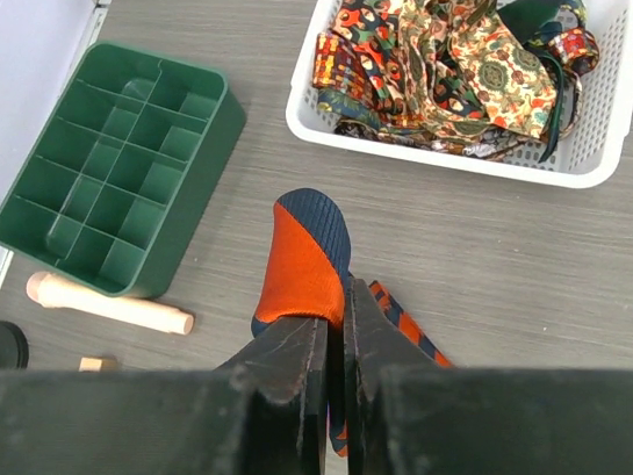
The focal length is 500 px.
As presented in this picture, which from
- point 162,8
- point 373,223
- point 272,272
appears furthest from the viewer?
point 162,8

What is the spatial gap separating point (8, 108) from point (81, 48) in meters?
0.155

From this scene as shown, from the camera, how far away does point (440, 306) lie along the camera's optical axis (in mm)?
569

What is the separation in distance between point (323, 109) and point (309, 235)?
1.563 ft

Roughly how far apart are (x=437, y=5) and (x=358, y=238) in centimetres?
28.4

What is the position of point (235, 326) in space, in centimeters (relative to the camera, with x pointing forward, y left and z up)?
(63.1, 10.0, -11.1)

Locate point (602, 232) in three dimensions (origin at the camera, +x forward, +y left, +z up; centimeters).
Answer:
(54.0, -31.9, 0.5)

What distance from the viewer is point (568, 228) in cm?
55.1

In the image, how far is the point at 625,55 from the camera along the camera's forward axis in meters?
0.477

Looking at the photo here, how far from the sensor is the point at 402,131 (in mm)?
607

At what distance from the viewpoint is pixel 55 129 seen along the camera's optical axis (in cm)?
69.4

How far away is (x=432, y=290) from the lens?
576mm

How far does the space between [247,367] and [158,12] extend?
2.785 ft

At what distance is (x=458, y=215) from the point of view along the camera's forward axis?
590mm

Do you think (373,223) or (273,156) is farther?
(273,156)

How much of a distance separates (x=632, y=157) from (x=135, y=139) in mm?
614

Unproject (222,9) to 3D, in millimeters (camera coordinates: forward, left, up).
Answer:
(769, 143, 348)

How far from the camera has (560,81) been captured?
20.77 inches

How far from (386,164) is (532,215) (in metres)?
0.187

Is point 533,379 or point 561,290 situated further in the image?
point 561,290

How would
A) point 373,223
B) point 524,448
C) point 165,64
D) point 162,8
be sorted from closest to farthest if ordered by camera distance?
point 524,448 → point 373,223 → point 165,64 → point 162,8

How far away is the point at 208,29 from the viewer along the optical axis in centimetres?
76.6

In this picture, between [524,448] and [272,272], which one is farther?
[272,272]
